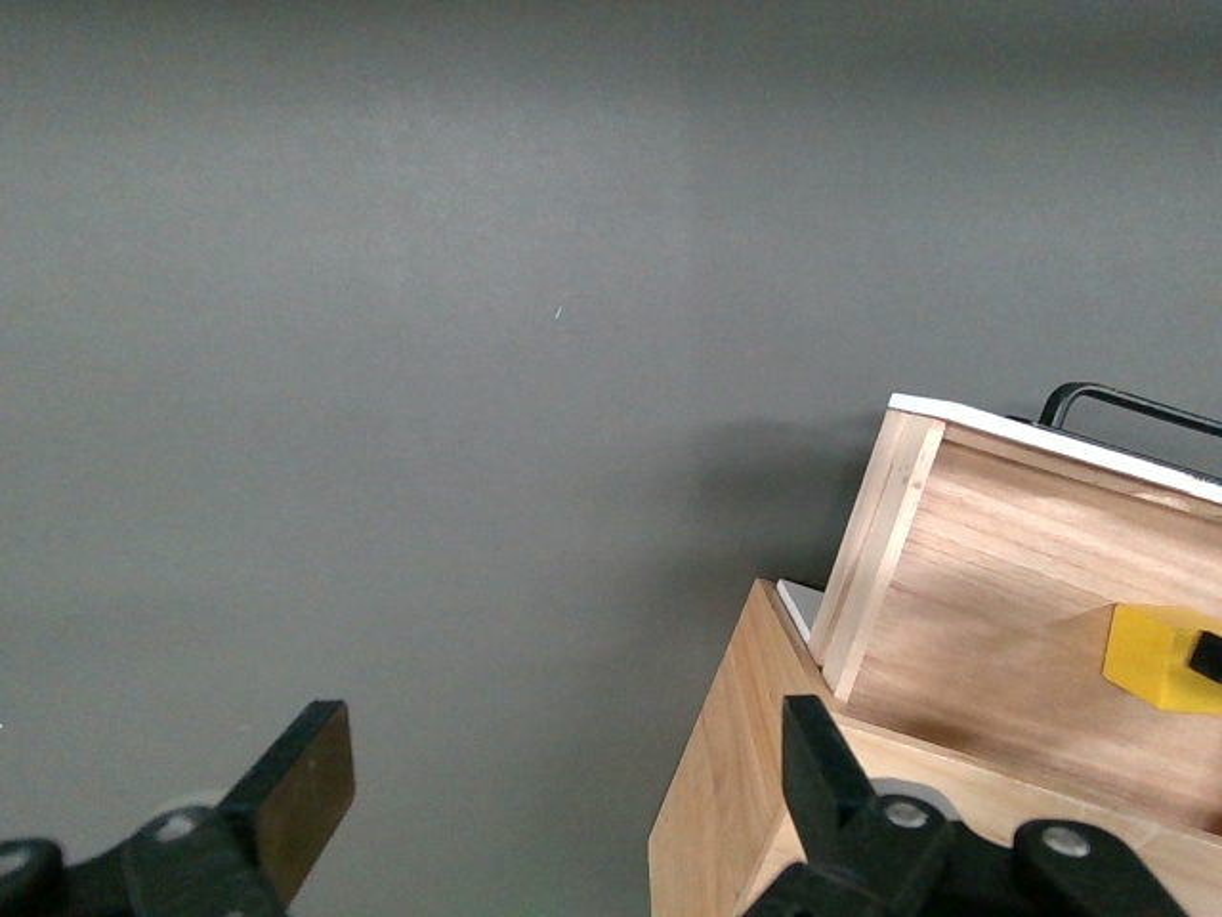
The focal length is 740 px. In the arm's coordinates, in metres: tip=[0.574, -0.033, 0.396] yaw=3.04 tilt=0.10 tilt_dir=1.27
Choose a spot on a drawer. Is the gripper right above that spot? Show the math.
Drawer: pixel (974, 575)
Spot straight below the gripper: (613, 449)
Error right in the picture ≈ 0.224 m
Error up in the picture ≈ -0.064 m
Picture right, in the arm's axes = (cos(yaw), sin(yaw)) = (cos(3.04), sin(3.04)) = (-0.995, 0.101)
Picture up, in the arm's axes = (-sin(yaw), cos(yaw)) = (-0.101, -0.995)
Move = error right × picture right + error up × picture up = 0.224 × (-0.995, 0.101) + (-0.064) × (-0.101, -0.995) = (-0.216, 0.086) m
Target = tip + move = (0.574, -0.033) + (-0.216, 0.086) = (0.358, 0.053) m
Distance to move = √((-0.216)² + 0.086²) = 0.232 m
Lined up (within 0.02 m)? 0.232 ≥ 0.02, so no
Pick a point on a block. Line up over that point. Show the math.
Block: pixel (1154, 658)
Spot straight below the gripper: (613, 449)
Error right in the picture ≈ 0.315 m
Error up in the picture ≈ -0.104 m
Picture right, in the arm's axes = (cos(yaw), sin(yaw)) = (cos(3.04), sin(3.04)) = (-0.995, 0.101)
Picture up, in the arm's axes = (-sin(yaw), cos(yaw)) = (-0.101, -0.995)
Move = error right × picture right + error up × picture up = 0.315 × (-0.995, 0.101) + (-0.104) × (-0.101, -0.995) = (-0.303, 0.135) m
Target = tip + move = (0.574, -0.033) + (-0.303, 0.135) = (0.271, 0.102) m
Distance to move = √((-0.303)² + 0.135²) = 0.332 m
Lined up already (within 0.02 m)? 0.332 ≥ 0.02, so no
